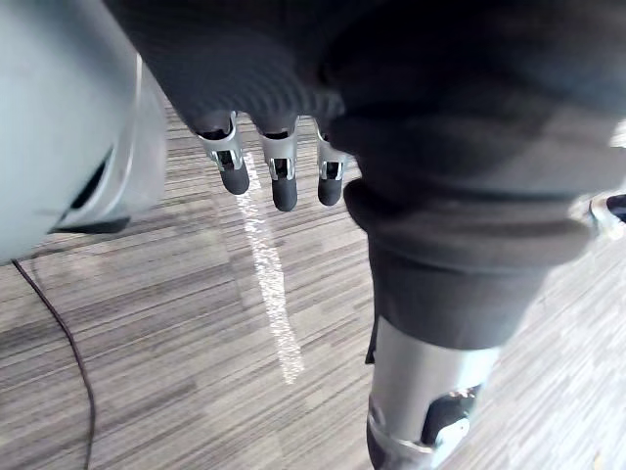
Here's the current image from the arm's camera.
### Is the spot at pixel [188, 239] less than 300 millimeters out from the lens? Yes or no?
No.

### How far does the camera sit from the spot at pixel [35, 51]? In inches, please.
3.5

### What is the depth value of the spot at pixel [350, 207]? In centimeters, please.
7.0

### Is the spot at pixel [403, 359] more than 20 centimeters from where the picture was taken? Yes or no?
No.

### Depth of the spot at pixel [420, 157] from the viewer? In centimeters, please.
5.1

